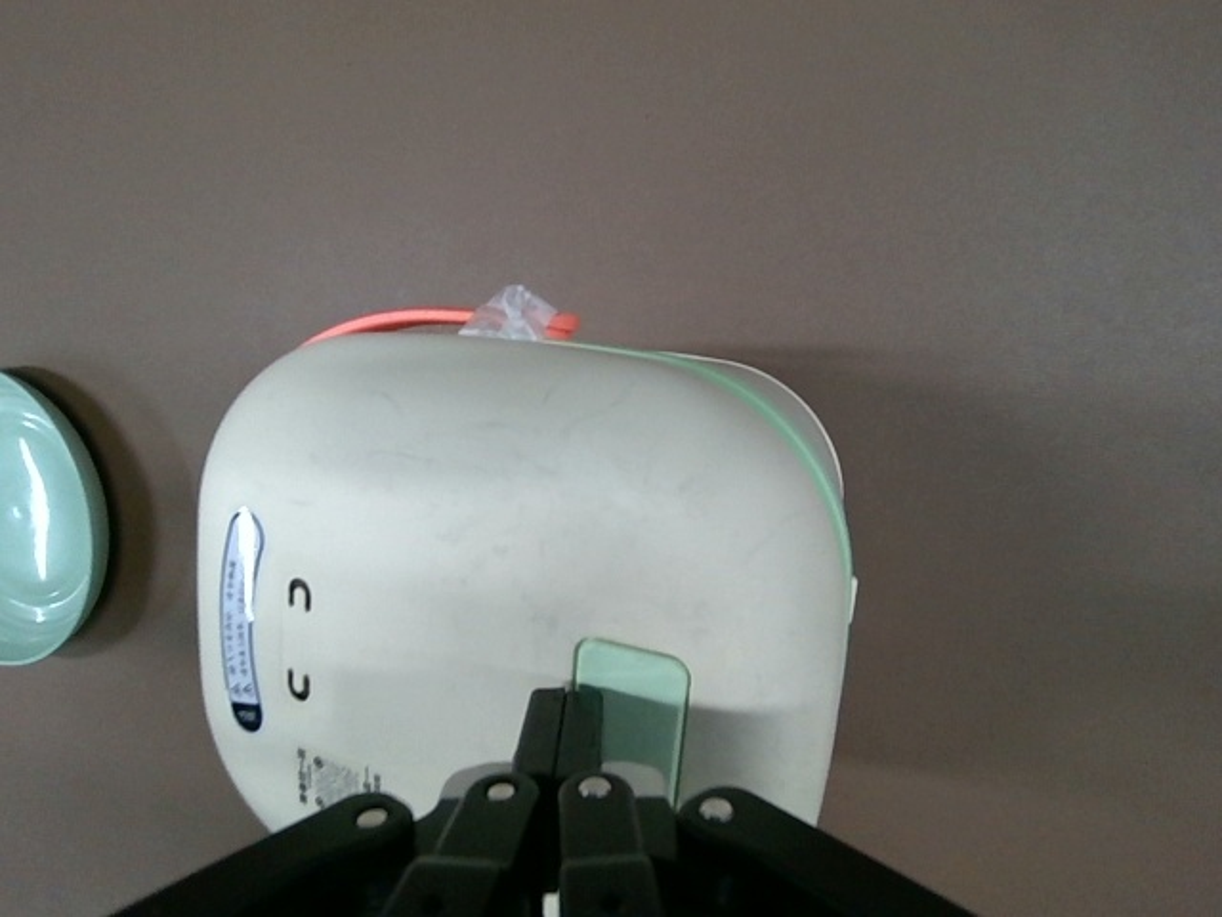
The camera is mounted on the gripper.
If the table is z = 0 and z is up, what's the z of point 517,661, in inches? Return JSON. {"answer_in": 8.0}
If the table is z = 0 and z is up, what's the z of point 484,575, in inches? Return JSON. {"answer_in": 8.0}
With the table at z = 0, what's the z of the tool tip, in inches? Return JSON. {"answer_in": 8.0}
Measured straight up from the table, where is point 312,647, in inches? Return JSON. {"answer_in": 8.1}
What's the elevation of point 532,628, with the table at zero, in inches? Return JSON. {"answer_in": 8.0}
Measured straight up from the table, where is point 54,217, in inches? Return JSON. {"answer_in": 0.0}
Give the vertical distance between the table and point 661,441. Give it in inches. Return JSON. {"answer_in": 7.6}
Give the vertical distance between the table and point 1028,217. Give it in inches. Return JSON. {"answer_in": 0.0}
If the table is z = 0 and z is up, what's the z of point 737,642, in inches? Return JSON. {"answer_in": 7.7}
